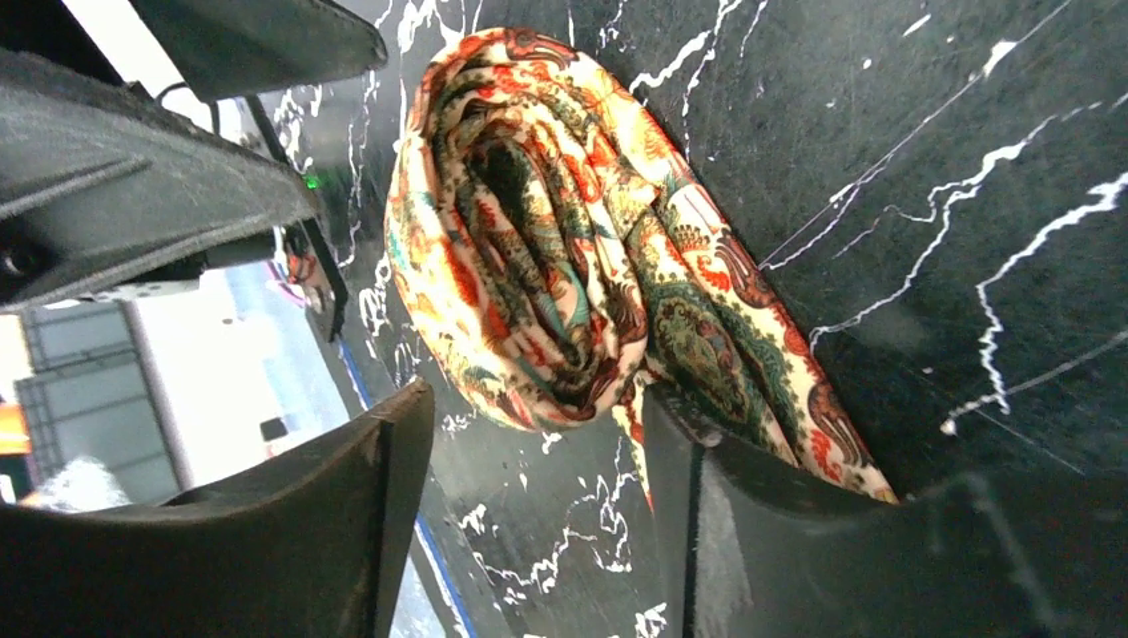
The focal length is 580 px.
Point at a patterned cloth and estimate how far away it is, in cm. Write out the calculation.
Position in the image: (585, 291)
Edges: (475, 405), (731, 233)
Span in pixels = sqrt((731 - 475)**2 + (405 - 233)**2) = 308 px
Physical span ~ 6.8 cm
Depth = focal length * physical span / span in pixels = 580 * 6.8 / 308 = 12.8 cm
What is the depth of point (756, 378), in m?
0.125
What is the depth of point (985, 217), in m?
0.087
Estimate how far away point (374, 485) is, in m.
0.100
